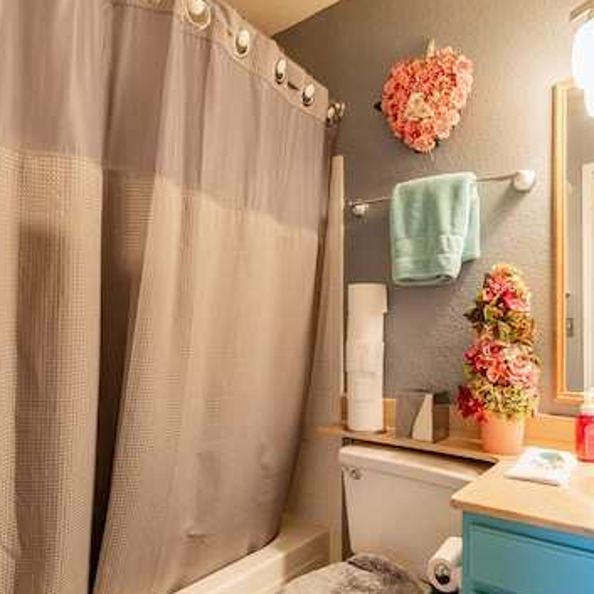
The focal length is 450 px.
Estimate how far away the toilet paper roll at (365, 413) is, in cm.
146.7
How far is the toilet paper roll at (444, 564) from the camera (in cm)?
104.4
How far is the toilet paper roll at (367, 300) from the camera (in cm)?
148.9
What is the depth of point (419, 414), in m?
1.36
